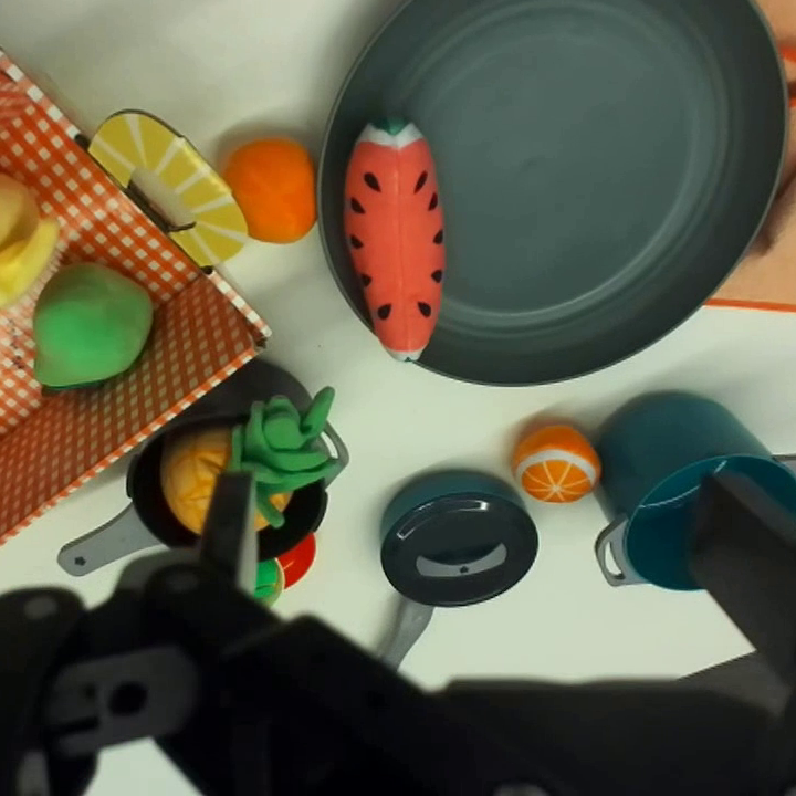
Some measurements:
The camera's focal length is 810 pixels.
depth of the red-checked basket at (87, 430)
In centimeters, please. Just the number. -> 46.7
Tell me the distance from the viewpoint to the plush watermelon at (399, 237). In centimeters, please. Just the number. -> 42.7
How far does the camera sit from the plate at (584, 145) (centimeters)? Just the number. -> 45.7
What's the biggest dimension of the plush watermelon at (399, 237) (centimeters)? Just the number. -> 12.6
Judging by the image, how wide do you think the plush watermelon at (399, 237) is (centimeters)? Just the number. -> 5.1
